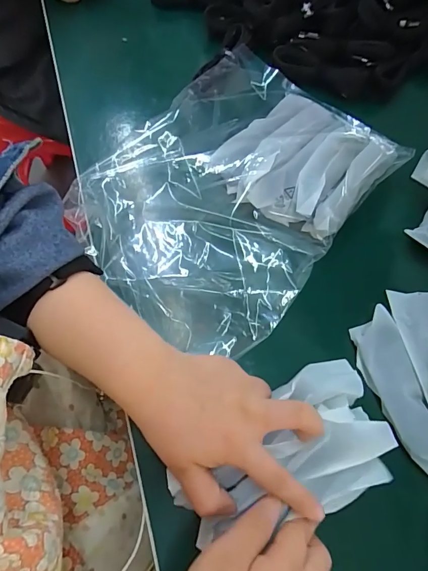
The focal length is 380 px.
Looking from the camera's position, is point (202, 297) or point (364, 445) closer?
point (364, 445)

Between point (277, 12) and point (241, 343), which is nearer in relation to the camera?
point (241, 343)

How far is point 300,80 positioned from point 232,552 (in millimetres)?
474

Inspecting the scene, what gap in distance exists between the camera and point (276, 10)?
0.464m

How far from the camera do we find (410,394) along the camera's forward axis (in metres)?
0.308

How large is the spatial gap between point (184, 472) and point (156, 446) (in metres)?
0.025

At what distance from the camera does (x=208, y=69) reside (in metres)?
0.445

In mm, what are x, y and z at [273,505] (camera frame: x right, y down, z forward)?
(39, 144, 251)

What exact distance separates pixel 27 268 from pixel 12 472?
0.408 feet

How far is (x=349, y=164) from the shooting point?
1.257 feet

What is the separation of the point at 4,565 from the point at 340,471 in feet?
0.676

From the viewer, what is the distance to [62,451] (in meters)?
0.294

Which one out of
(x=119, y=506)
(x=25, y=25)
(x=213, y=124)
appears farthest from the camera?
(x=25, y=25)

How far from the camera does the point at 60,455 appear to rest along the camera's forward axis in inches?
11.52

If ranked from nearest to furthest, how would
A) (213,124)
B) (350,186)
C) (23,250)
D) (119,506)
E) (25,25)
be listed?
(23,250) → (119,506) → (350,186) → (213,124) → (25,25)

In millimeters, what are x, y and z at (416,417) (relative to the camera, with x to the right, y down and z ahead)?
(160, 105, 303)

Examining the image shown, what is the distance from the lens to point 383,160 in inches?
15.32

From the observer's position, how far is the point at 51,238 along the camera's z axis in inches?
10.31

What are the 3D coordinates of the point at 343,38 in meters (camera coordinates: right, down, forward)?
(0.155, -0.295, 0.458)

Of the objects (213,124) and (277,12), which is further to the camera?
(277,12)

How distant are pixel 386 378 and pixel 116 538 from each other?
0.835ft

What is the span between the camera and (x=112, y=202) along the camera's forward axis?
0.374 metres

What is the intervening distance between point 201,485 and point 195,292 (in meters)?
0.158
